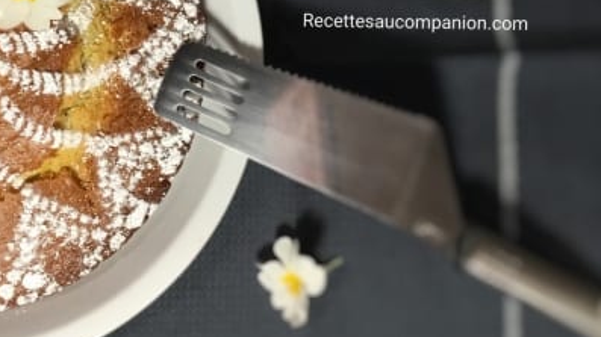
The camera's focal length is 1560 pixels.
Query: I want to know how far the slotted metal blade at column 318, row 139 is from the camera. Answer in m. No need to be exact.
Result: 0.64m.
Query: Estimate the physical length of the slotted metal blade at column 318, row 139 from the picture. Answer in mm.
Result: 129mm.
